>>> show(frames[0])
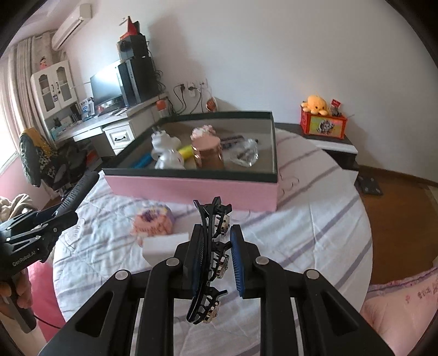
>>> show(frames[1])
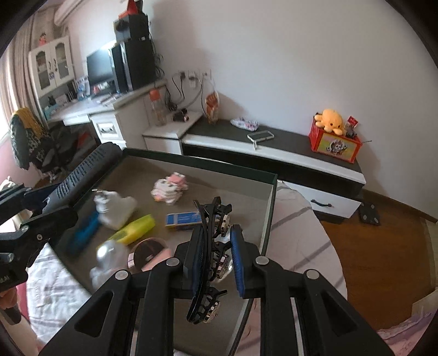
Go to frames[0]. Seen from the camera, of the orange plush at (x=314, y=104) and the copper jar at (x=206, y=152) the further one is the orange plush.
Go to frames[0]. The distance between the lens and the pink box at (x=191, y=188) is 21.0 centimeters.
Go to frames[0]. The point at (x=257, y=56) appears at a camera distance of 90.4 centimeters.
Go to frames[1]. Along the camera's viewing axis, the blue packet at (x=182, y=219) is 21.6 centimeters out.
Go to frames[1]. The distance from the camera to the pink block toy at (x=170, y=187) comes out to 24.2 centimeters.
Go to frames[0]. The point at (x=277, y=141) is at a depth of 32.7 centimeters.
